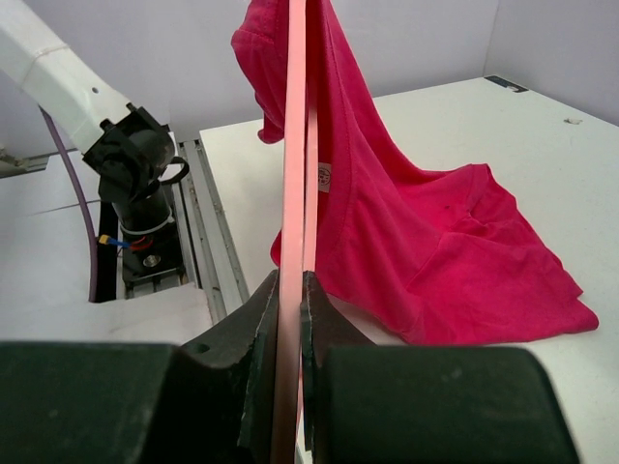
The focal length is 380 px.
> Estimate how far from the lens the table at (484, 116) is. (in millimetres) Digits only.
727
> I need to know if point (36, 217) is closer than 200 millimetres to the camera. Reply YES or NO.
NO
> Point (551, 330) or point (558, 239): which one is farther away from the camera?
point (558, 239)
